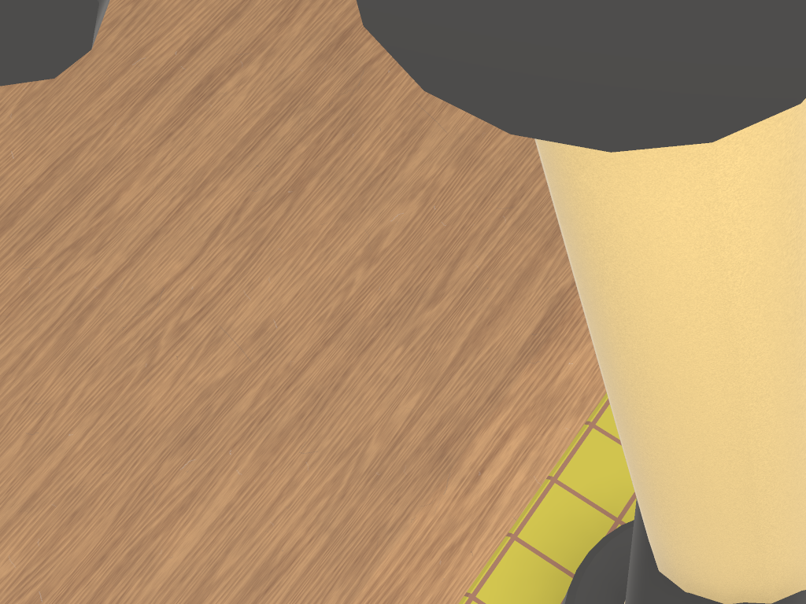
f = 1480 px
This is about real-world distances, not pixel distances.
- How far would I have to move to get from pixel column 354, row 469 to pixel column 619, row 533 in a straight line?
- approx 82 centimeters
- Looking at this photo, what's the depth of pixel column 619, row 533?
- It's roughly 73 centimeters from the lens.
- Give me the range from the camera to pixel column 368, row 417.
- It's 157 centimeters away.
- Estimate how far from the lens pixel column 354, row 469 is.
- I'd say 154 centimeters.
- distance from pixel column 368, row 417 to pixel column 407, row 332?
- Roughly 11 centimeters.
